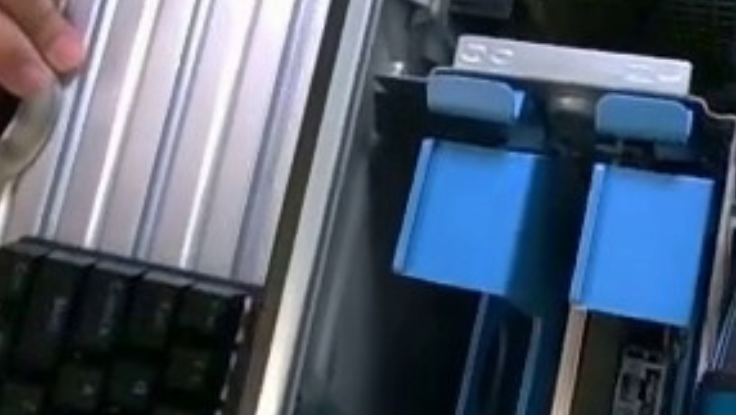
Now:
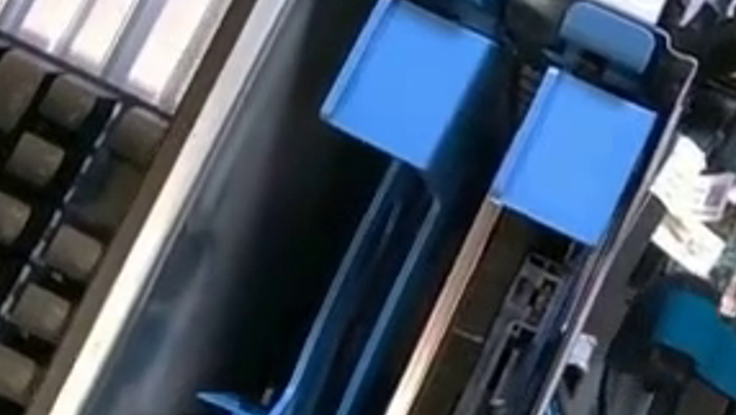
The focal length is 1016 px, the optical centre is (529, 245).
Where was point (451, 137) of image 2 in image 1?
[524, 256]
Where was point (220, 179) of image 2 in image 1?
[323, 352]
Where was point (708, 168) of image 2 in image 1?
out of view
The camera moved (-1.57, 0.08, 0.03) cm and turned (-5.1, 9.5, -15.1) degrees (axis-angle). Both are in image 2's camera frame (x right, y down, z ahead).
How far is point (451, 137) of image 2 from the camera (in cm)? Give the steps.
Same point in image 1: (524, 256)
Lens distortion: small
Corrected for the turn = (524, 256) rotated by (5.1, -9.5, 15.1) degrees = (365, 142)
Parallax in x = 365 - 451 = -86 px
Pixels from centre = 365 - 529 = -164 px
Depth = (focal length × move right - pixels from centre × move ahead) / parallax = (1016 × (-1.57) - (-164) × 0.03) / (-86) = (-1595.12 - (-4.92)) / (-86) = -1590.2 / (-86) = 18.5 cm
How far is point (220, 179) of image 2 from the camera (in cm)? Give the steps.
Same point in image 1: (323, 352)
Lens distortion: small
Corrected for the turn = (323, 352) rotated by (5.1, -9.5, 15.1) degrees = (132, 182)
Parallax in x = 132 - 220 = -88 px
Pixels from centre = 132 - 529 = -397 px
Depth = (focal length × move right - pixels from centre × move ahead) / parallax = (1016 × (-1.57) - (-397) × 0.03) / (-88) = (-1595.12 - (-11.91)) / (-88) = -1583.21 / (-88) = 18.0 cm
